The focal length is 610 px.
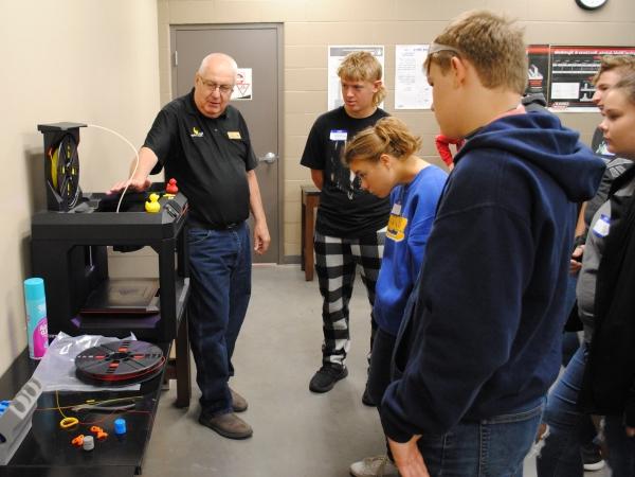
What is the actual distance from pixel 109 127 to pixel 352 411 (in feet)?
5.64

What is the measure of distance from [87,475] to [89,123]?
1685mm

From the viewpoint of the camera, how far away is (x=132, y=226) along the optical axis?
1.65m

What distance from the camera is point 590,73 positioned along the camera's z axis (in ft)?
16.4

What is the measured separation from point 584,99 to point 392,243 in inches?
157

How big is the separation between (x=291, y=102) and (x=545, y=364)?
4.13m

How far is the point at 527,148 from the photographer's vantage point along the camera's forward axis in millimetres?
936

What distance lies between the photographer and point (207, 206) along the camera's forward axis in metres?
2.39

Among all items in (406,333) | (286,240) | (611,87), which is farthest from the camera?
(286,240)

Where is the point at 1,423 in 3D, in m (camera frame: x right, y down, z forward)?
(-0.59, 0.34, 1.12)

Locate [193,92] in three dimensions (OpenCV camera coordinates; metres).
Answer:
(-0.51, -0.59, 2.48)

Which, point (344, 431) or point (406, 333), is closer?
point (406, 333)

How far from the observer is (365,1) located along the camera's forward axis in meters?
4.79

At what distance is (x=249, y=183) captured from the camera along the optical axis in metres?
2.70

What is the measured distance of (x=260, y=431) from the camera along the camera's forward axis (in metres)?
2.56

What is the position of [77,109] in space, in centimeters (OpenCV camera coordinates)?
(-89, -48, 225)

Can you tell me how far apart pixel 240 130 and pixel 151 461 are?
4.50ft

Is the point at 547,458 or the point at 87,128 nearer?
the point at 547,458

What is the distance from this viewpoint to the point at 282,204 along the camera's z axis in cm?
513

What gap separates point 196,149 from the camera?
7.90 feet

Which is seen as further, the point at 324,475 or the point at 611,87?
the point at 324,475

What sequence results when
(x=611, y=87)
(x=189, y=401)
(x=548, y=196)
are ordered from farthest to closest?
(x=189, y=401), (x=611, y=87), (x=548, y=196)

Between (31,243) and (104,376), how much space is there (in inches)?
19.4
